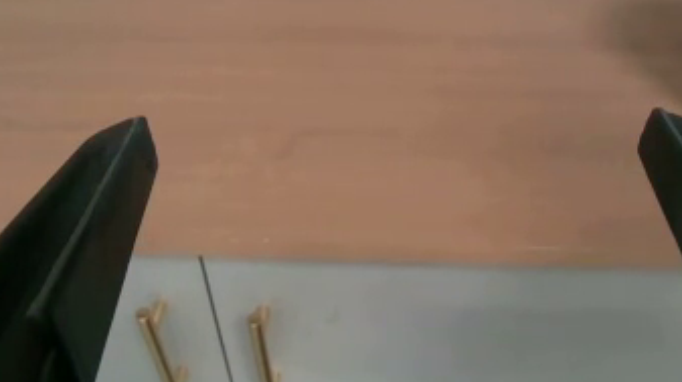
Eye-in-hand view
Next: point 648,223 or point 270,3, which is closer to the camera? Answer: point 648,223
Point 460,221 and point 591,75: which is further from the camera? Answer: point 591,75
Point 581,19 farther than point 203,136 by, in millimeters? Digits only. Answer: 114
